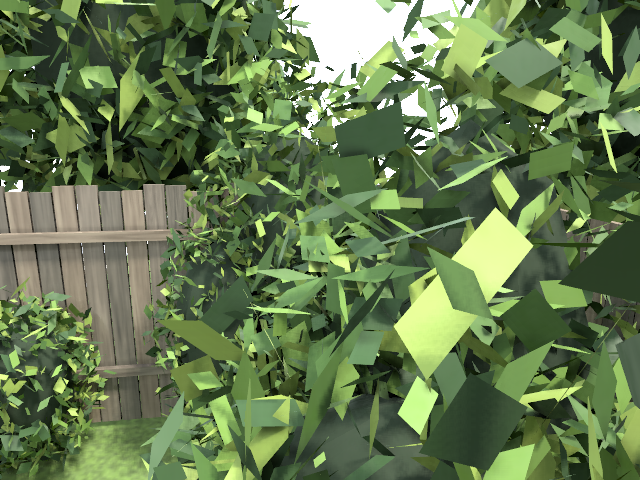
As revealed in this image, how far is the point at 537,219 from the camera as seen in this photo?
1.014 m

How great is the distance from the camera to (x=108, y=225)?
3.219 metres

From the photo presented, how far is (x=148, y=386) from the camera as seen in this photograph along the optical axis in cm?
353.5

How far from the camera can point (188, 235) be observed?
3.184 metres

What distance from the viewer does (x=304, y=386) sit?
1095 mm

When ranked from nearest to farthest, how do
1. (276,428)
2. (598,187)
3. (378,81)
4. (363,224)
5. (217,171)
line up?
(276,428) → (378,81) → (598,187) → (363,224) → (217,171)

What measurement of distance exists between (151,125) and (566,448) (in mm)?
3251

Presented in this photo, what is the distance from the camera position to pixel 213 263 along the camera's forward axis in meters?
2.737

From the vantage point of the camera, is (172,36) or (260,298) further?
(172,36)

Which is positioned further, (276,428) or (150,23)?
(150,23)

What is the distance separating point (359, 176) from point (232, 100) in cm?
317.3

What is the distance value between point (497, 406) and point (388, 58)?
1127 millimetres

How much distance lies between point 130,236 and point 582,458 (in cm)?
295.2

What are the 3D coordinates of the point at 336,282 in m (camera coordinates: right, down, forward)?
(0.037, 0.095, 1.009)

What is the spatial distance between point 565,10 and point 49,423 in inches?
135.39

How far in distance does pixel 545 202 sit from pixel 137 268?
9.626ft

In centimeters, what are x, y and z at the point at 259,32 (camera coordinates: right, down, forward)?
(-46.4, -159.2, 347.9)

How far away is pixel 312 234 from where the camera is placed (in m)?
1.379

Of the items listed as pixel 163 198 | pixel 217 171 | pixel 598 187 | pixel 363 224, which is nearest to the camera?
pixel 598 187

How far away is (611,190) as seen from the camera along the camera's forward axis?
3.517 ft

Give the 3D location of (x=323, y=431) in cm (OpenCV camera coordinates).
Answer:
(0.8, 42.0, 99.5)

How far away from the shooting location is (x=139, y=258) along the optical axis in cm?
330.4

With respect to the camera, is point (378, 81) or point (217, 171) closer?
point (378, 81)
